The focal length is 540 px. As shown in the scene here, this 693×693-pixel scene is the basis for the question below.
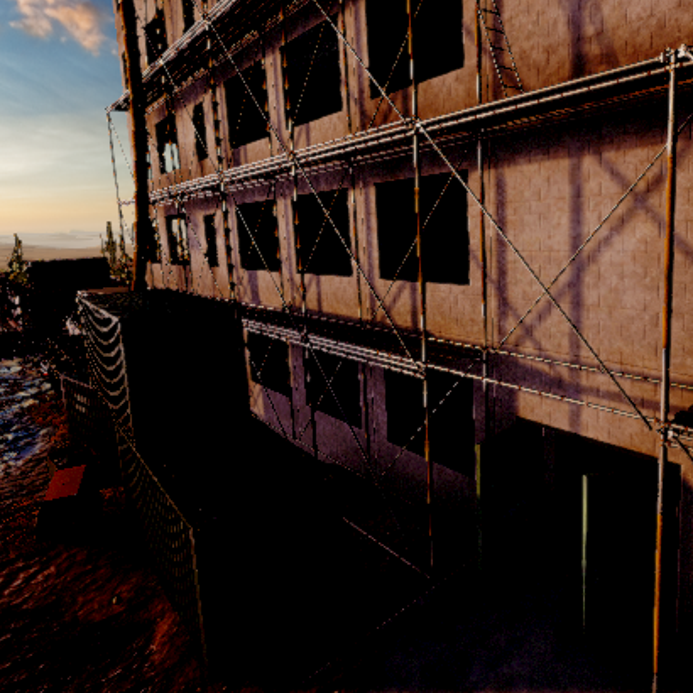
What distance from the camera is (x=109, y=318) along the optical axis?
40.0 ft

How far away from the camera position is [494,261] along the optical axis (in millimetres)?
9600

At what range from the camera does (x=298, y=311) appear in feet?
53.1

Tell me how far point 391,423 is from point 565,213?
698 cm

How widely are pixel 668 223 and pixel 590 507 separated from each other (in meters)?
4.31

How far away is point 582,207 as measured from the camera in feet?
26.0

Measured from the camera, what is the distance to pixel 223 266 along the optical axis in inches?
802

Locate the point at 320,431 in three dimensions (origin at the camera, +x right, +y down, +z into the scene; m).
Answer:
(-0.70, 2.46, 16.29)

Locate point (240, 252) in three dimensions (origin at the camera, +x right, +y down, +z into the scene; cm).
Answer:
(-360, -332, 1909)

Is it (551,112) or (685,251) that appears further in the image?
(551,112)

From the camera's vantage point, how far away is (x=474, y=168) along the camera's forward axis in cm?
961

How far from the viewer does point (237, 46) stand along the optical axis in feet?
52.7

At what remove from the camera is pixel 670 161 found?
17.0 ft

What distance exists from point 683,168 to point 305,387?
39.5 feet

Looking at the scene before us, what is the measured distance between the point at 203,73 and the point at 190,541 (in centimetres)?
1661

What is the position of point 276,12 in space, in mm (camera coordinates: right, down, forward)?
(-1786, -8652, 13676)

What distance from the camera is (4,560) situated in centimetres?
1301

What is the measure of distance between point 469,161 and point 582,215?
8.57 ft

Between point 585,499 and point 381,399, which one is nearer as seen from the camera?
point 585,499

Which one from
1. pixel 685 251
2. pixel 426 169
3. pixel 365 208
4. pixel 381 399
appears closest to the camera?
pixel 685 251

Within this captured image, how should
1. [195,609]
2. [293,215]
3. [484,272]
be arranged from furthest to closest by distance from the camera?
[293,215], [484,272], [195,609]

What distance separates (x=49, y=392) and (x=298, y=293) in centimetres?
1647

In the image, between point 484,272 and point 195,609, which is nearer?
point 195,609
